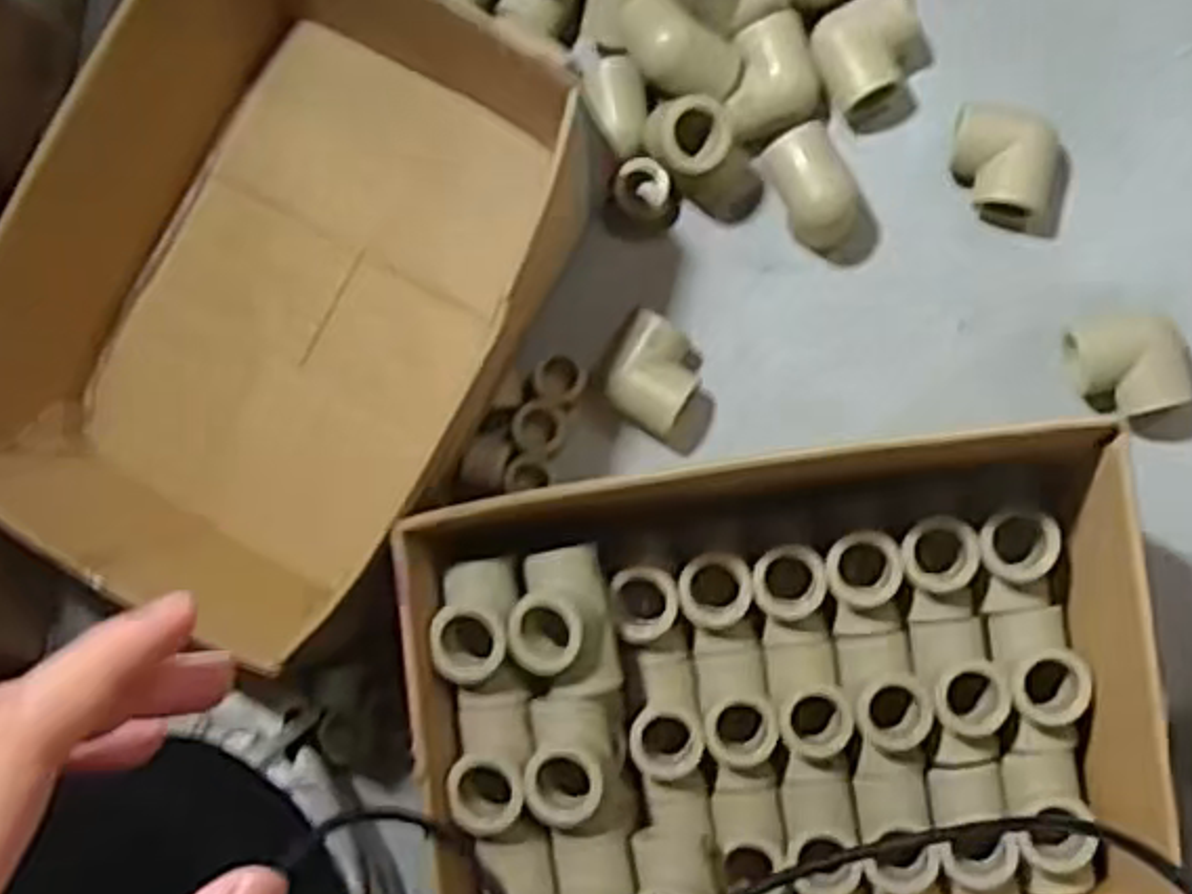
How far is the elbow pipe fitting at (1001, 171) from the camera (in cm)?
55.9
